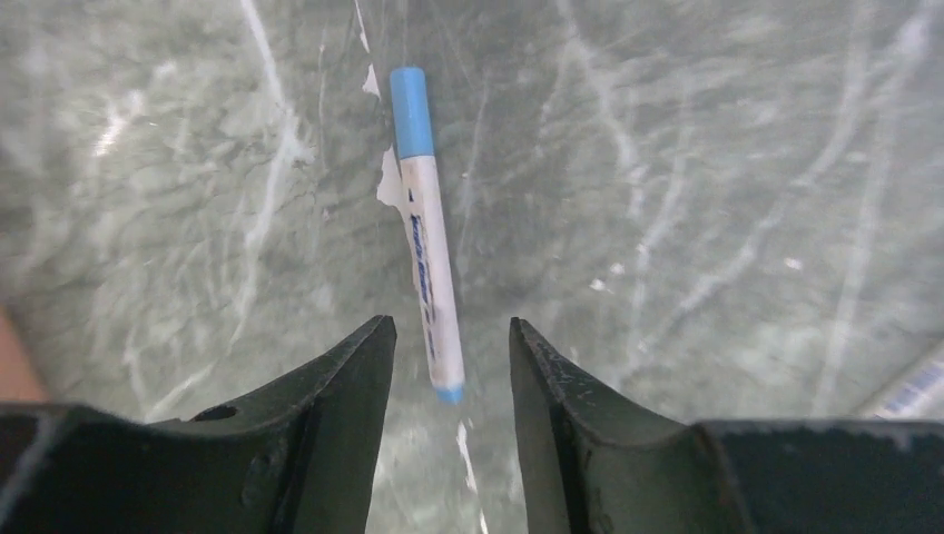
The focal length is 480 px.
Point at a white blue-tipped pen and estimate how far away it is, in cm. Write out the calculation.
Location: (407, 78)
Endpoints: (404, 68), (449, 401)
Size in pixels = sqrt((449 - 404)^2 + (401 - 68)^2) = 336 px
Actual size ≈ 12.3 cm
Distance from the camera = focal length * actual size / size in pixels = 480 * 12.3 / 336 = 17.6 cm
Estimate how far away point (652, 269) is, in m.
0.201
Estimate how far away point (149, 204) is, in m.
0.166
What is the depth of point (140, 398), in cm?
17.5
